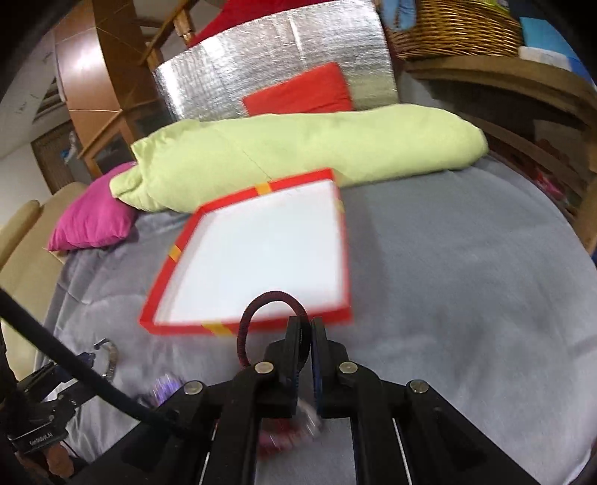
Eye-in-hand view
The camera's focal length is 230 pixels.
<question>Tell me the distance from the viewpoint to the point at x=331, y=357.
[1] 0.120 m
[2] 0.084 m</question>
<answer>2</answer>
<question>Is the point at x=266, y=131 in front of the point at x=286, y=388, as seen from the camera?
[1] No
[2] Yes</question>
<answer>1</answer>
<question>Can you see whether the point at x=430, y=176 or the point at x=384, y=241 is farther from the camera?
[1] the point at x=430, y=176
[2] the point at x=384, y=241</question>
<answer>1</answer>
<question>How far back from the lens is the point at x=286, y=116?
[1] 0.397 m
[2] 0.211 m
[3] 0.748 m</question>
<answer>1</answer>
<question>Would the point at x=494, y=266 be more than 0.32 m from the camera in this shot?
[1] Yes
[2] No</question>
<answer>2</answer>
